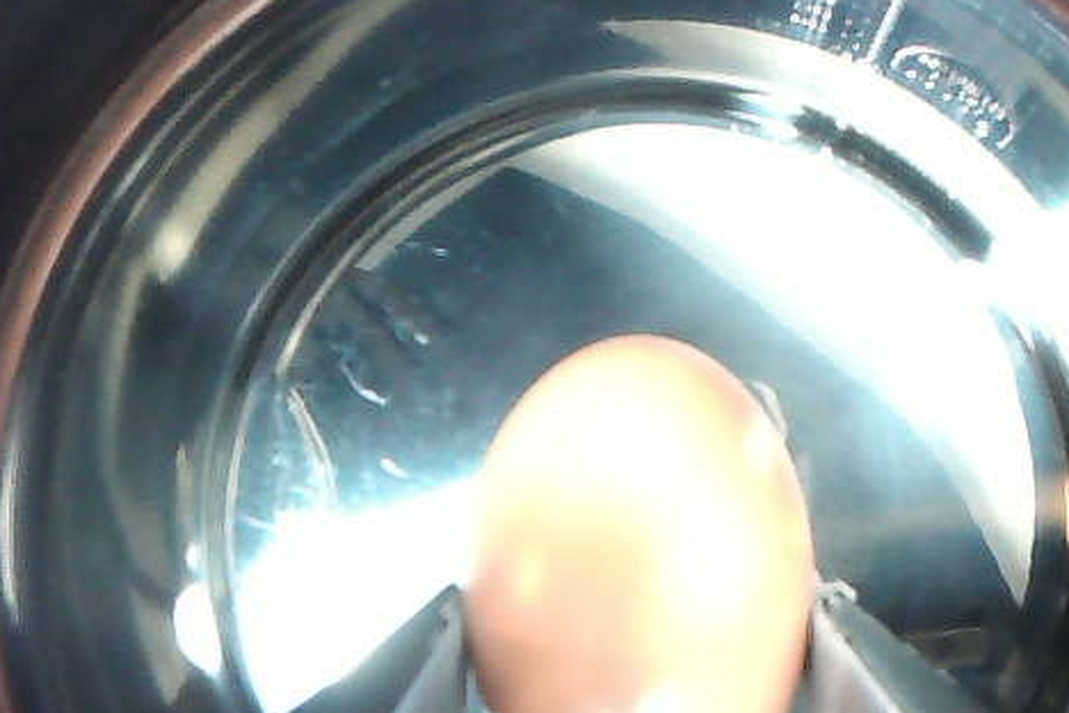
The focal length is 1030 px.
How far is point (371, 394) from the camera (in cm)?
17.3
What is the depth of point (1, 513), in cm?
13.8
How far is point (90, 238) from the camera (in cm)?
13.4
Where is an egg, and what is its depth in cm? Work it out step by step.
Position in the image: (640, 590)
Opposite edges: (475, 563), (808, 602)
Apparent span = √((808 - 475)² + (602 - 563)²) = 335 px
Real span ≈ 3.8 cm
Depth = focal length × real span / apparent span = 1030 × 3.8 / 335 = 11.7 cm
